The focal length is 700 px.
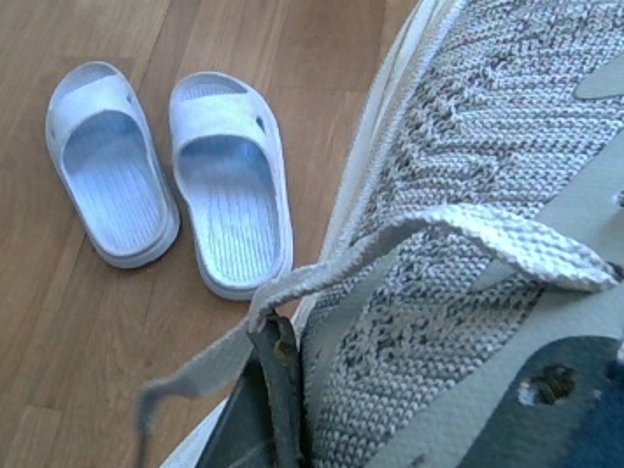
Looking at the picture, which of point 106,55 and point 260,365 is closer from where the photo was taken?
point 260,365

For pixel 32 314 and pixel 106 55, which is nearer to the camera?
pixel 32 314

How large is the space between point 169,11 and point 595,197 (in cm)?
77.3

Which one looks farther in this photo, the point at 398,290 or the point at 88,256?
the point at 88,256

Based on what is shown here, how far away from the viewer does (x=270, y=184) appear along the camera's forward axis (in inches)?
24.30

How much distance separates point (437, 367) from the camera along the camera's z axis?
0.079 meters

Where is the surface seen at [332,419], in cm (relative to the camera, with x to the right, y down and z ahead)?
(0.2, 2.1, 8.3)

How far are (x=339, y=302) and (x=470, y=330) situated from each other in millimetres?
22

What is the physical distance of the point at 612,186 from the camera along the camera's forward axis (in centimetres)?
8.4

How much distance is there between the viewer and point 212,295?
61.6 cm

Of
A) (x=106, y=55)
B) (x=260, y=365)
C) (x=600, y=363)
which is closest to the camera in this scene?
(x=600, y=363)

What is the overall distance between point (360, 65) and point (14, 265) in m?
0.400

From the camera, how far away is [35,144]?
2.349 ft

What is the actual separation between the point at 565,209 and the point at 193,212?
54.0 centimetres

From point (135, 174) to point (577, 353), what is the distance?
608mm

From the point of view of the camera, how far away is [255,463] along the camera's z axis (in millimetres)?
76

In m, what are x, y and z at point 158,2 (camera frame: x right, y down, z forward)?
(-0.181, -0.273, 0.798)

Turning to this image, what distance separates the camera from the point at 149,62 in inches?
29.45

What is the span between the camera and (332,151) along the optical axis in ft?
2.203

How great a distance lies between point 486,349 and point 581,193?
2.3 cm

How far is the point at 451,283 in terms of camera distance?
0.086 metres

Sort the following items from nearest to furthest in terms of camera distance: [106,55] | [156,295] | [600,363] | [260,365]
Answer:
[600,363] → [260,365] → [156,295] → [106,55]

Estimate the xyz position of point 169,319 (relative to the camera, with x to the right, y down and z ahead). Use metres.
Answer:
(-0.126, 0.075, 0.610)
